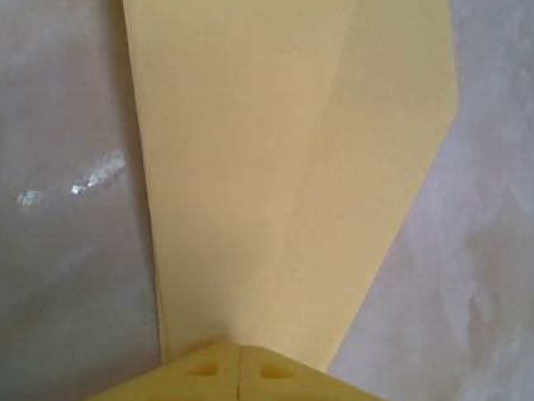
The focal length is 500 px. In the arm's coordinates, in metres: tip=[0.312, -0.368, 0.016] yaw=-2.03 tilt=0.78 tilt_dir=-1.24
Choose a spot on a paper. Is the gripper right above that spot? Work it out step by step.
Paper: at (269, 112)
Where the gripper would land: (229, 367)
Gap right in the image ≈ 0.007 m
Gap up in the image ≈ 0.051 m
Image right, in the arm's axes = (cos(yaw), sin(yaw)) = (cos(-2.03), sin(-2.03)) = (-0.443, -0.896)
Image up, in the arm's axes = (-sin(yaw), cos(yaw)) = (0.896, -0.443)
Move = gap right × image right + gap up × image up = 0.007 × (-0.443, -0.896) + 0.051 × (0.896, -0.443) = (0.043, -0.029) m
Target = tip + move = (0.312, -0.368) + (0.043, -0.029) = (0.355, -0.397) m
Distance to move = √(0.043² + (-0.029)²) = 0.052 m
Lined up (within 0.02 m)? 0.052 ≥ 0.02, so no
